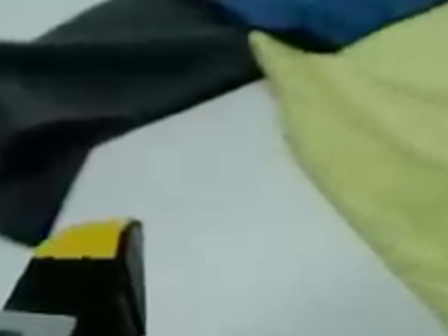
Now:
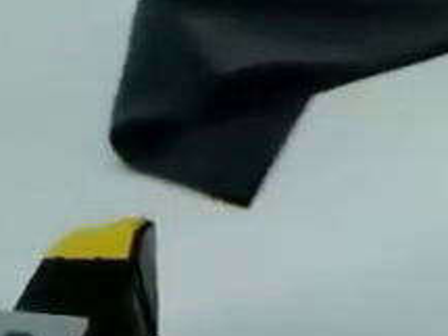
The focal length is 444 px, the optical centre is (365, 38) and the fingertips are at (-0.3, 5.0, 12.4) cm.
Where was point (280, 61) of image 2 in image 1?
[62, 119]
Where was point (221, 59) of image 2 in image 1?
[18, 120]
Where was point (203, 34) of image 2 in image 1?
[6, 98]
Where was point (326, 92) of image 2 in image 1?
[104, 144]
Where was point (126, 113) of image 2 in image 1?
out of view
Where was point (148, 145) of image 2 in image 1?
out of view
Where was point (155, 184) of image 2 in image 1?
out of view
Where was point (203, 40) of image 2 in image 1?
[6, 103]
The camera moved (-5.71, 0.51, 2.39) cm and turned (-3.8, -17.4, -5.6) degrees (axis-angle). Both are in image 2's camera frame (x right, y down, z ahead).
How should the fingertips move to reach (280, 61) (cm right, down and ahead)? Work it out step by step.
Same point in image 1: (62, 119)
Lens distortion: too large to triangulate
Depth by eye ≈ 20.7 cm
Right of the camera = (x − centre x) × depth / focal length = (280 − 365) × 20.7 / 444 = -4.0 cm
Down from the camera = (y − centre y) × depth / focal length = (61 − 38) × 20.7 / 444 = 1.1 cm
From the fingertips = (right, down, depth) − fingertips = (-4.0, 1.1, 20.7) − (-0.3, 5.0, 12.4) = (-3.7, -3.9, 8.3) cm
If I closed now, would that point be between the fingertips? no
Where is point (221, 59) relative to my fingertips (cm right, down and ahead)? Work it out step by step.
Same point in image 1: (18, 120)
Lens distortion: too large to triangulate
Depth by eye ≈ 21.1 cm
Right of the camera ≈ -7.1 cm
Down from the camera ≈ 1.0 cm
From the fingertips = (right, down, depth) − fingertips = (-7.1, 1.0, 21.1) − (-0.3, 5.0, 12.4) = (-6.8, -4.0, 8.7) cm
If I closed now, would that point be between the fingertips? no
